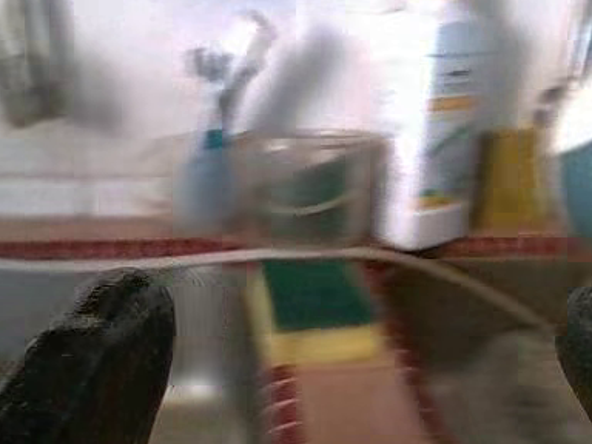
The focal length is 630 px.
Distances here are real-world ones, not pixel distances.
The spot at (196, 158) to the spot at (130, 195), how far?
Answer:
Approximately 10.7 centimetres.
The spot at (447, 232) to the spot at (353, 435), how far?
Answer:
Approximately 26.5 centimetres.
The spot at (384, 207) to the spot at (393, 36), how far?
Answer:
Approximately 13.5 centimetres.
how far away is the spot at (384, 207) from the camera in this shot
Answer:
Approximately 52.1 centimetres.
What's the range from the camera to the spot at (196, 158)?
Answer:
Approximately 51.4 centimetres.
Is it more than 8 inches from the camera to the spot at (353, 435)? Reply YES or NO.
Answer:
YES.
